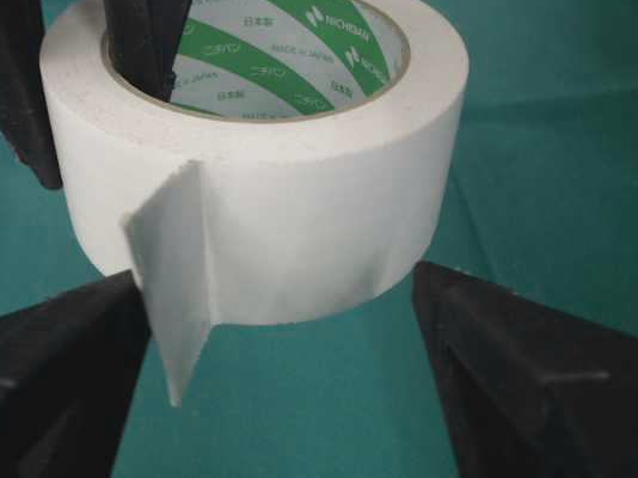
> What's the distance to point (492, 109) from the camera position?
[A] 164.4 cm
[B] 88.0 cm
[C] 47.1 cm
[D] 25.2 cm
[C] 47.1 cm
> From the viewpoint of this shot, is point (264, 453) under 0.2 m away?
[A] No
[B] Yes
[A] No
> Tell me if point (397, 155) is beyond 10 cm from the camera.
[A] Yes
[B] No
[A] Yes
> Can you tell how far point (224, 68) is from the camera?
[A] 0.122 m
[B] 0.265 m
[B] 0.265 m
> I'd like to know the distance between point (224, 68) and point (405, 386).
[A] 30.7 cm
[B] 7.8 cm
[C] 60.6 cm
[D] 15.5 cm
[D] 15.5 cm
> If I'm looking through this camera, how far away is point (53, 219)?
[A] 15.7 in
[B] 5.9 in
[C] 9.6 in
[A] 15.7 in
